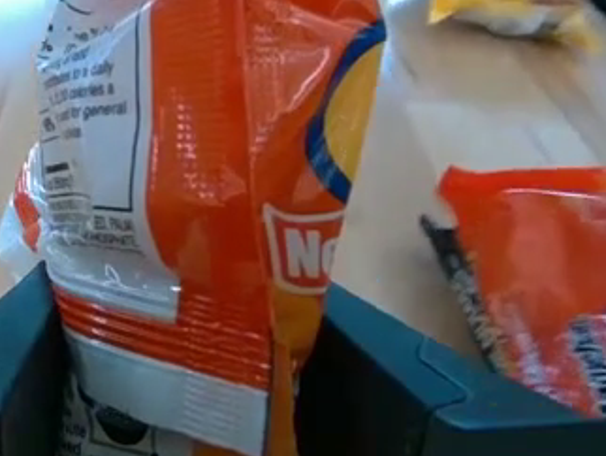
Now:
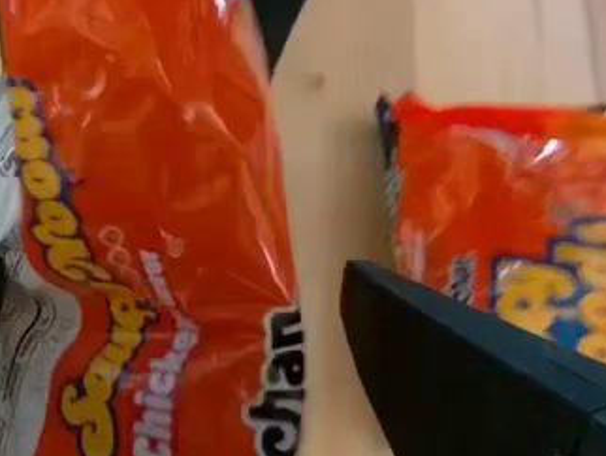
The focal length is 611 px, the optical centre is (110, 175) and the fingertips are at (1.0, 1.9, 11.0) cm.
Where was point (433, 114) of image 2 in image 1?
[482, 181]
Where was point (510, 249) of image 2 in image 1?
out of view
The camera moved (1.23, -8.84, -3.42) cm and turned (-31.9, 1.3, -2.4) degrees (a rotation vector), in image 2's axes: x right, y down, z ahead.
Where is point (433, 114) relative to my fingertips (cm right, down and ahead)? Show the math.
Match in image 1: (482, 181)
Lens distortion: small
With the camera's turn undone = (482, 181) rotated by (31.9, -1.3, 2.4) degrees = (528, -175)
Parallax in y = -175 − 114 = -289 px
Pixels from centre = -175 − 175 = -350 px
Depth = (focal length × move down − pixels from centre × move ahead) ÷ parallax = (611 × (-8.84) − (-350) × (-3.42)) ÷ (-289) = (-5401.24 − 1197) ÷ (-289) = -6598.24 ÷ (-289) = 22.8 cm
Right of the camera = (x − centre x) × depth ÷ focal length = (433 − 110) × 22.8 ÷ 611 = 12.1 cm
Down from the camera = (y − centre y) × depth ÷ focal length = (114 − 175) × 22.8 ÷ 611 = -2.3 cm
From the fingertips = (right, down, depth) − fingertips = (12.1, -2.3, 22.8) − (1.0, 1.9, 11.0) = (11.1, -4.2, 11.8) cm
Would closing now pinch that exact spot? no
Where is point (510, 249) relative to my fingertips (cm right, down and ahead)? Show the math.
Match in image 1: out of view, so can't triangulate
Estimated depth ≈ 21.6 cm
Right of the camera ≈ 14.3 cm
Down from the camera ≈ 2.6 cm
From the fingertips = (right, down, depth) − fingertips = (14.3, 2.6, 21.6) − (1.0, 1.9, 11.0) = (13.3, 0.7, 10.6) cm
Would closing now pinch that exact spot? no
